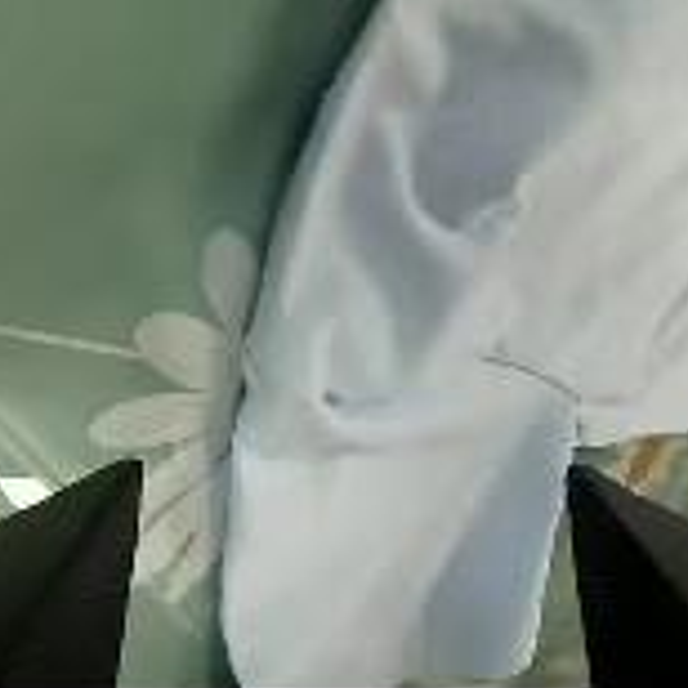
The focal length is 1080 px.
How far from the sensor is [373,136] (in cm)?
23.5

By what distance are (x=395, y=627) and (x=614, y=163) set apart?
0.579 feet

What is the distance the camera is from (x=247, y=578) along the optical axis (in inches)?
11.31

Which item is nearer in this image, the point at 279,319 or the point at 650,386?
the point at 279,319

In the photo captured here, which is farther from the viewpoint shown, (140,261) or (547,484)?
(547,484)

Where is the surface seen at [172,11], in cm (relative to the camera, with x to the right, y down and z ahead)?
(-2.9, -5.6, 18.0)

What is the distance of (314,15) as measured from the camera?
0.204m

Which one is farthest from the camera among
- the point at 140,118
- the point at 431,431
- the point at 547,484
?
the point at 547,484

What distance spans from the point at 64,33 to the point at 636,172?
223 millimetres

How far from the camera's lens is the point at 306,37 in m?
0.205

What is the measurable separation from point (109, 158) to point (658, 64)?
7.62 inches

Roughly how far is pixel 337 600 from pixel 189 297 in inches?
5.87

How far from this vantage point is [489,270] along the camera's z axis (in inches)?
11.93

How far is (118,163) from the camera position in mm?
188

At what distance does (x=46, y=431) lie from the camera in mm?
207

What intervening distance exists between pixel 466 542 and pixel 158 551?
0.163 m

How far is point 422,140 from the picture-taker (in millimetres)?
248

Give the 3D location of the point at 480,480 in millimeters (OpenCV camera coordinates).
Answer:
(47, 47, 371)

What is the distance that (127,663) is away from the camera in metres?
0.266

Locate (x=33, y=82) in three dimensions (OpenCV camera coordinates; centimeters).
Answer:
(-4.8, -4.1, 16.8)

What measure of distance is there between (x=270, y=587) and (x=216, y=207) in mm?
130

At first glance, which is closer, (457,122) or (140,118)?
(140,118)

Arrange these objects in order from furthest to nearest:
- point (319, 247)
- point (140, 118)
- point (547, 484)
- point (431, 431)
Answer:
point (547, 484) → point (431, 431) → point (319, 247) → point (140, 118)
